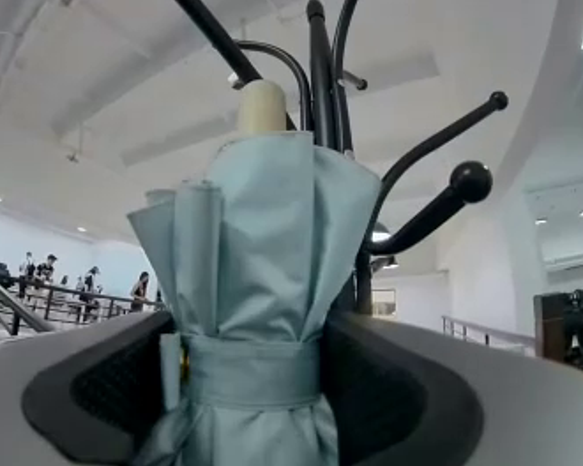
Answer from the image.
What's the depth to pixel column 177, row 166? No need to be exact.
4.4 m
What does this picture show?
A folded pale blue umbrella is held between dark gripper fingers in front of a black coat stand, inside a bright white hall with people in the background.
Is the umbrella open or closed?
The umbrella is closed, with a band wrapped around it.
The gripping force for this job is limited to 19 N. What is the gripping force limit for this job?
19 N
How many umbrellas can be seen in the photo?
There is one umbrella.
